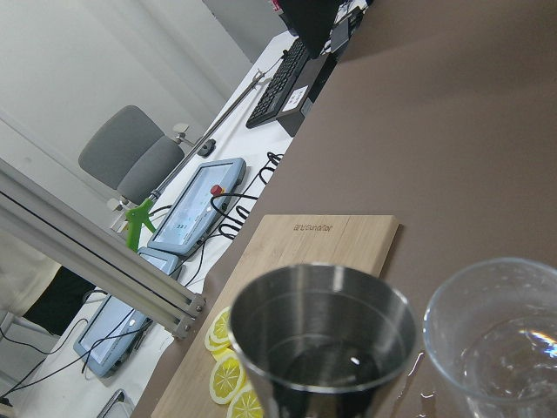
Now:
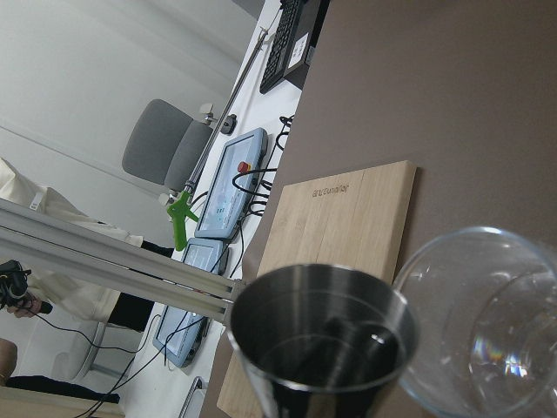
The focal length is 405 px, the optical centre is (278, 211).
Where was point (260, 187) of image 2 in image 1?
[232, 212]
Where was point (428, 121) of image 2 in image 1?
[415, 187]
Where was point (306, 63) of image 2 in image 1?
[301, 112]
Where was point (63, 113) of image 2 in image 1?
[32, 92]
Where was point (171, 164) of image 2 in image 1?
[130, 171]
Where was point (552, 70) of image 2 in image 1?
[528, 170]
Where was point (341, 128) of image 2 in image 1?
[331, 175]
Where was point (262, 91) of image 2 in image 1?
[248, 126]
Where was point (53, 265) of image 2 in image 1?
[25, 233]
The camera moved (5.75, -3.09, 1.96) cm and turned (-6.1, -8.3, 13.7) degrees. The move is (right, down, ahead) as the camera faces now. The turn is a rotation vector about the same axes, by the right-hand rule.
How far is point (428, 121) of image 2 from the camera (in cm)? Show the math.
Match in image 1: (415, 187)
Lens distortion: small
With the camera's turn undone = (415, 187) rotated by (6.1, 8.3, -13.7) degrees = (471, 99)
Disparity in x = 471 - 428 = 43 px
Pixels from centre = 471 - 278 = 193 px
Depth = (focal length · move right - pixels from centre · move ahead) / disparity = (405 · 5.75 - 193 · 1.96) / 43 = (2328.75 - 378.28) / 43 = 1950.47 / 43 = 45.4 cm
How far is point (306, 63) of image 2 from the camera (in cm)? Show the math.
Match in image 1: (301, 112)
Lens distortion: small
With the camera's turn undone = (301, 112) rotated by (6.1, 8.3, -13.7) degrees = (331, 53)
Disparity in x = 331 - 306 = 25 px
Pixels from centre = 331 - 278 = 53 px
Depth = (focal length · move right - pixels from centre · move ahead) / disparity = (405 · 5.75 - 53 · 1.96) / 25 = (2328.75 - 103.88) / 25 = 2224.87 / 25 = 89.0 cm
